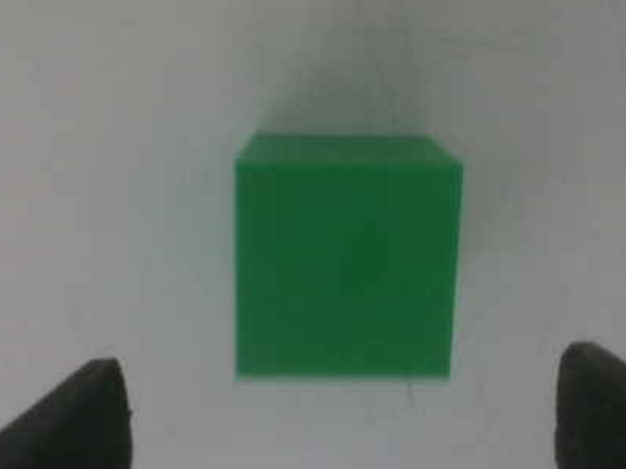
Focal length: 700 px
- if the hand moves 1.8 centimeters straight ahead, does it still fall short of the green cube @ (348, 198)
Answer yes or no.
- Yes.
